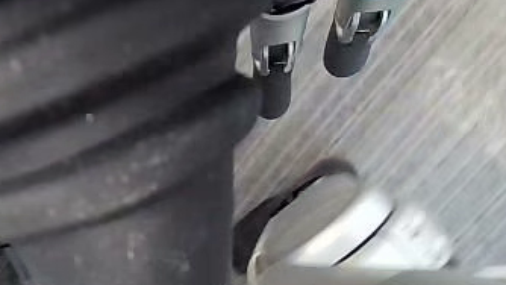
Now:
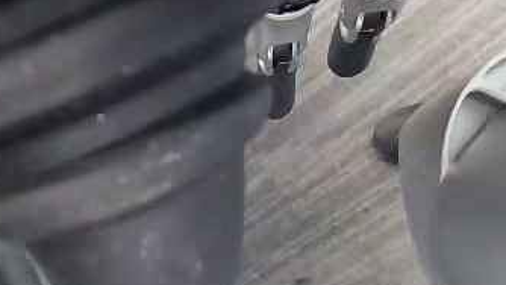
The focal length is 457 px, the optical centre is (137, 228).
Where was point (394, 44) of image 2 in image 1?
hidden
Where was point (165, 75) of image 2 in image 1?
on the gripper
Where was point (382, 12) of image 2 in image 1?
on the gripper
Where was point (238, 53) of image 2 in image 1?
on the gripper
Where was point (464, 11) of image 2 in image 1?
hidden
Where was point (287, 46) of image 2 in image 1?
on the gripper
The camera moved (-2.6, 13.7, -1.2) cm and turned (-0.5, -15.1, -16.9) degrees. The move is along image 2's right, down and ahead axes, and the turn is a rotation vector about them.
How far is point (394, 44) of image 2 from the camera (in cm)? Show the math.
Same point in image 1: hidden, so can't triangulate
Depth ≈ 52.5 cm
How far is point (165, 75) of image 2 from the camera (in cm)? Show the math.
Same point in image 1: it moves with the camera, so can't triangulate
Depth ≈ 5.2 cm
